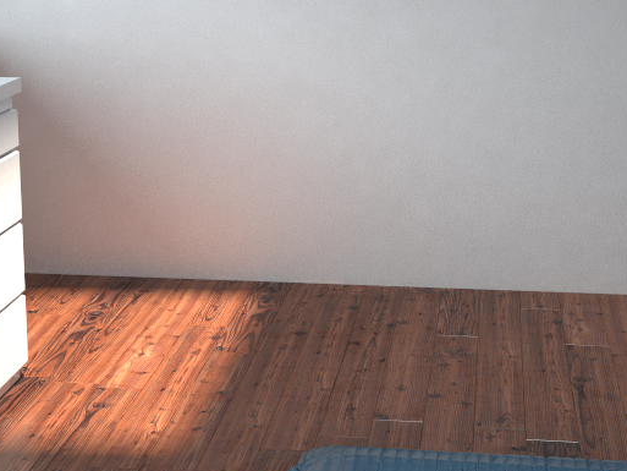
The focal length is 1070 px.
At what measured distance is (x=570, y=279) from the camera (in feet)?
12.4

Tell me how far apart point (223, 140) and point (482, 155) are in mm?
920

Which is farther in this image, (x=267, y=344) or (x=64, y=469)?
(x=267, y=344)

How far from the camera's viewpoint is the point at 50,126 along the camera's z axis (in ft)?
12.9

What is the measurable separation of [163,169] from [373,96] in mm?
814

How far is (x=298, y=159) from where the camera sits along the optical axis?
12.5 ft

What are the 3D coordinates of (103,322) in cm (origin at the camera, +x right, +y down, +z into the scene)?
(-68, 27, 369)

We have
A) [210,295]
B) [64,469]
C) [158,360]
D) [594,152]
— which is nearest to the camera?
[64,469]

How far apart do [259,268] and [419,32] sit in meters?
1.04

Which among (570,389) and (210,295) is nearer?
(570,389)

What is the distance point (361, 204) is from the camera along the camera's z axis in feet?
12.6

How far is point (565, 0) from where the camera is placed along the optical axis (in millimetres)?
3484

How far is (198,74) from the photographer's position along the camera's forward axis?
3.79 metres

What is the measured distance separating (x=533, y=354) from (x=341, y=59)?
116cm

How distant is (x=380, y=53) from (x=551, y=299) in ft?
3.36

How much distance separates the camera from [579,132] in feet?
11.9

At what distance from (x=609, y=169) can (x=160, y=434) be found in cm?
171

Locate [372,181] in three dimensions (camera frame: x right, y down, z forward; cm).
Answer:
(21, -19, 380)

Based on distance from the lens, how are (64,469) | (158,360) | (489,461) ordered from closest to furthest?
(489,461), (64,469), (158,360)

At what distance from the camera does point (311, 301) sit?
3.80 m

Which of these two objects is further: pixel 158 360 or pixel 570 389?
pixel 158 360

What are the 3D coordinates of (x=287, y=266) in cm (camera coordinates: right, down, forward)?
(-9, 10, 395)

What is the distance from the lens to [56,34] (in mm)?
3830
